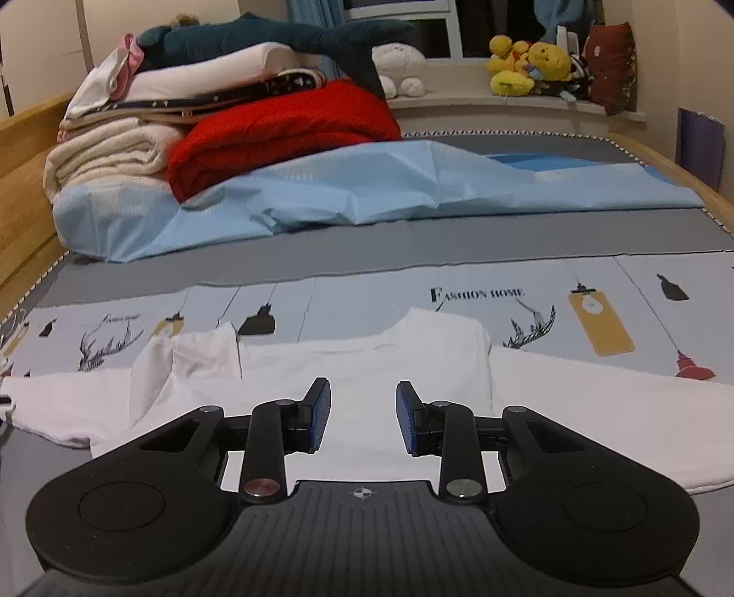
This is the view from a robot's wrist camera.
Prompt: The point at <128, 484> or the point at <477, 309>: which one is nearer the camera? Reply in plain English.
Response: Between the point at <128, 484> and the point at <477, 309>, the one closer to the camera is the point at <128, 484>.

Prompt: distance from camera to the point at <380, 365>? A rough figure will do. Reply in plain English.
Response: The distance from the camera to the point at <380, 365> comes out to 37 centimeters.

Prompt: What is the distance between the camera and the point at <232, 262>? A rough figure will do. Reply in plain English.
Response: The estimated depth of the point at <232, 262> from the camera is 61 centimeters.

